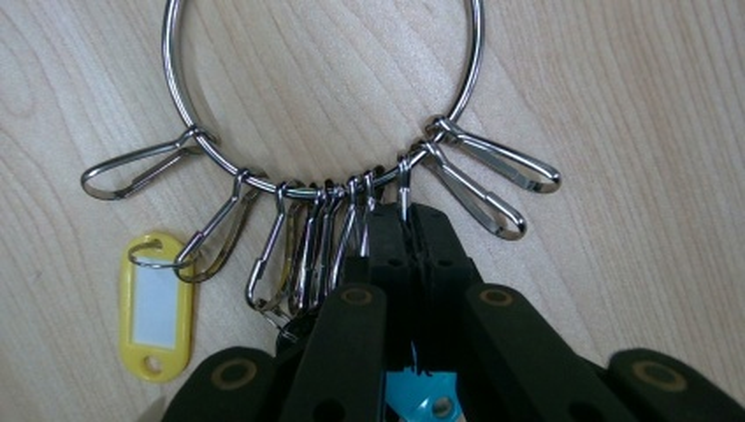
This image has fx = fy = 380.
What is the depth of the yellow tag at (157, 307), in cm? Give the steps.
Real size ≈ 2.2 cm
Opposite edges: (120, 306), (194, 308)
Apparent size = √((194 - 120)² + (308 - 306)²) = 74 px
Depth = focal length · real size / apparent size = 380 · 2.2 / 74 = 11.3 cm
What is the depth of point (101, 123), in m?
0.108
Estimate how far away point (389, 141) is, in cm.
10.9
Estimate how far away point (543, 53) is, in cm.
10.4
